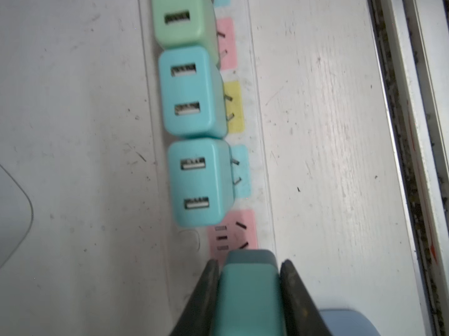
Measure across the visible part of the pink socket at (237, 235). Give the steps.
Actual size ≈ 3.4 cm
Edge pixels: (208, 240), (256, 233)
Size in the image = √((256 - 208)² + (240 - 233)²) = 49 px
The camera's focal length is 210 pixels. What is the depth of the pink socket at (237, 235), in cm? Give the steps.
Depth = focal length · actual size / size in the image = 210 · 3.4 / 49 = 14.6 cm
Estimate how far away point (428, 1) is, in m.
0.167
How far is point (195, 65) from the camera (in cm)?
10.4
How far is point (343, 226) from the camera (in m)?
0.171
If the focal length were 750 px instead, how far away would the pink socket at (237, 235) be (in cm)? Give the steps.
Depth = focal length · actual size / size in the image = 750 · 3.4 / 49 = 52.0 cm
